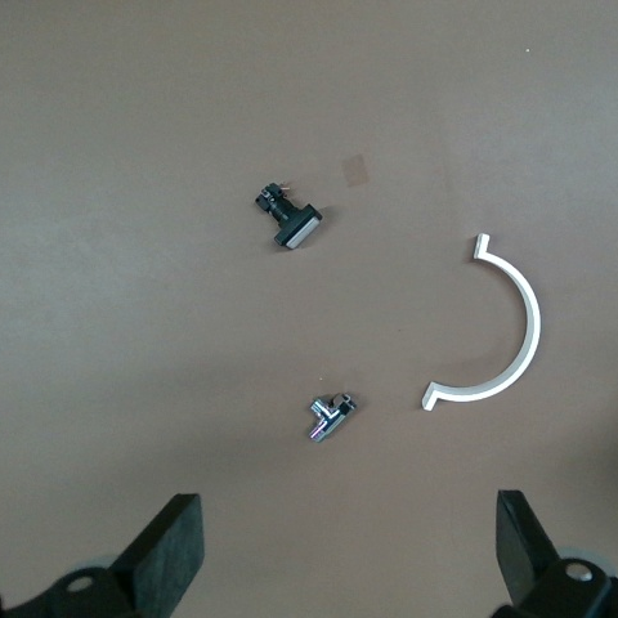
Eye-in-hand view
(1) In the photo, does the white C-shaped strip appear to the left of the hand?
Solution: no
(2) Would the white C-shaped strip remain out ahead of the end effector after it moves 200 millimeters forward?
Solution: yes
